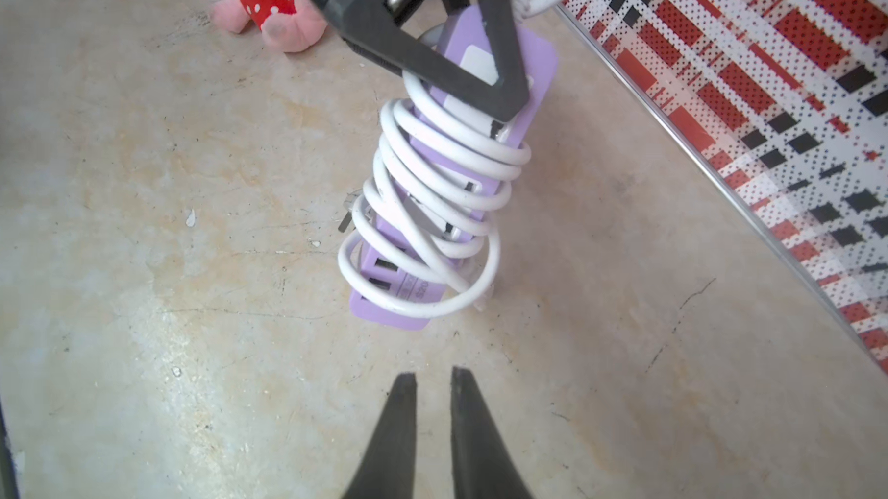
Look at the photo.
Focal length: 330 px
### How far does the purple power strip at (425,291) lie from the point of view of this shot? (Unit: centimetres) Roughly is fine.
About 18 cm

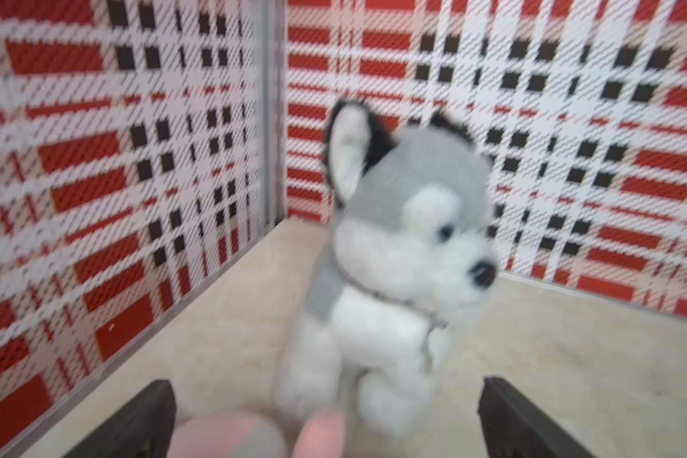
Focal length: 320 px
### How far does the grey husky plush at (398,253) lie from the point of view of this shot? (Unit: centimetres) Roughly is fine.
About 18 cm

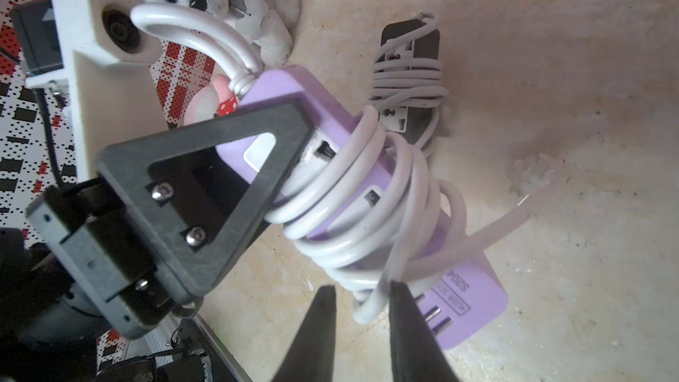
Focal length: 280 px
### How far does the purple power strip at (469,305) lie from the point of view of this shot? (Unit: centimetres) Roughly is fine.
About 14 cm

